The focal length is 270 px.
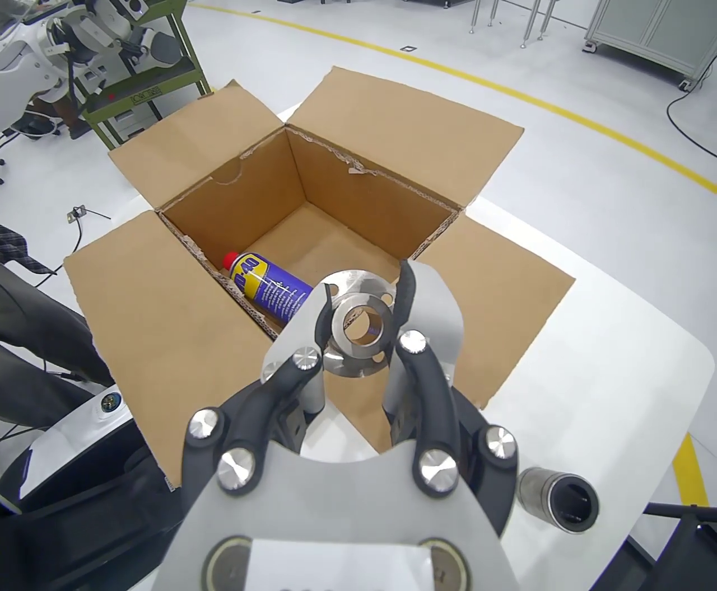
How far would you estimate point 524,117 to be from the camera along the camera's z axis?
1617 mm

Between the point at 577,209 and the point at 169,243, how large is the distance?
5.491 feet

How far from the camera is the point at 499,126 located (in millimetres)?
292

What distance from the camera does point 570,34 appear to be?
2.194m

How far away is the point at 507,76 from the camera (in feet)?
6.175

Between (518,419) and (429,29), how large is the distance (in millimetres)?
3484

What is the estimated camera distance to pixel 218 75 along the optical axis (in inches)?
89.50

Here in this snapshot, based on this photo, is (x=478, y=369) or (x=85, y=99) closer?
(x=478, y=369)

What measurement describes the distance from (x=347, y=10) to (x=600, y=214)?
3.562 m

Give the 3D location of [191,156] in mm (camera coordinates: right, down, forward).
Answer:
(-217, -185, 370)

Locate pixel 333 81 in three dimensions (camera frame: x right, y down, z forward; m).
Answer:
(-0.019, -0.318, 0.400)

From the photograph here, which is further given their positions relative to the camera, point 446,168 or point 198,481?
point 446,168

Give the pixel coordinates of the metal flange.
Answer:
(359, 329)

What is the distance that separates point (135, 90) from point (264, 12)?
3115 mm

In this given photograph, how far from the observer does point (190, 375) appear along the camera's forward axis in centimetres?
22.0

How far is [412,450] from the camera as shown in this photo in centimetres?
6.3

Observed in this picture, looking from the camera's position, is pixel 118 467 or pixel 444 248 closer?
pixel 444 248

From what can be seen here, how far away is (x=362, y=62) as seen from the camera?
2165mm
